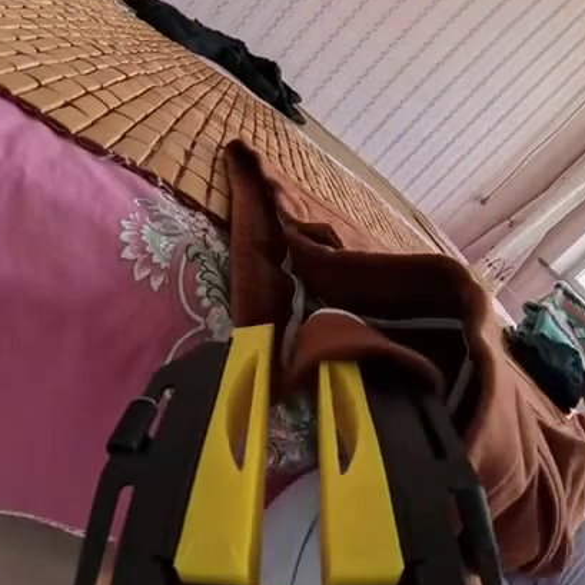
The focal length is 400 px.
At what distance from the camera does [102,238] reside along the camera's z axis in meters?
0.183

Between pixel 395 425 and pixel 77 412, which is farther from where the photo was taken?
pixel 77 412

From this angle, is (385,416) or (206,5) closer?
(385,416)

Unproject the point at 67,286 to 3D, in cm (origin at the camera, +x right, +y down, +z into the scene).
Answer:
(-10.4, -0.4, 17.2)

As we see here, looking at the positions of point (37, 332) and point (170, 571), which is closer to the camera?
point (170, 571)

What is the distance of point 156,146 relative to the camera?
0.274 meters

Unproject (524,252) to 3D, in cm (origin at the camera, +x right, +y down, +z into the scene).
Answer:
(137.6, -26.0, 216.9)

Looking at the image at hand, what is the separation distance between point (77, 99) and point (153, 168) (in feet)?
0.293

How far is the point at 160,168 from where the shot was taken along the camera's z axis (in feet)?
0.812

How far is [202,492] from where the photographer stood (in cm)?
7.0

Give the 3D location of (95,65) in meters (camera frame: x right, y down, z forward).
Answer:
(-0.186, -0.217, 0.325)

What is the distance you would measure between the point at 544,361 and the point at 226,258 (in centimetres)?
87.2

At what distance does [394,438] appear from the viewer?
82 millimetres

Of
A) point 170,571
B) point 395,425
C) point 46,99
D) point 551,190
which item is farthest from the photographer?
point 551,190

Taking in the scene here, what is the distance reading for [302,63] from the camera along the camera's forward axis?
184.0cm

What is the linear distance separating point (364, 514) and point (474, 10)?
2.394 meters

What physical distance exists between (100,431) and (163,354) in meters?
0.062

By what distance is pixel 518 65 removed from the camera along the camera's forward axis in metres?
1.844

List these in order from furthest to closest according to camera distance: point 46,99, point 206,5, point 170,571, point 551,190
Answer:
point 551,190 → point 206,5 → point 46,99 → point 170,571

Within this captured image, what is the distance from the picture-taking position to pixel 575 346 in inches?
31.67

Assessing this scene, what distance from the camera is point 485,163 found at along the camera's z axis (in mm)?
2182

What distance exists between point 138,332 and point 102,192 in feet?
0.247

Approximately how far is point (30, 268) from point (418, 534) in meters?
0.184
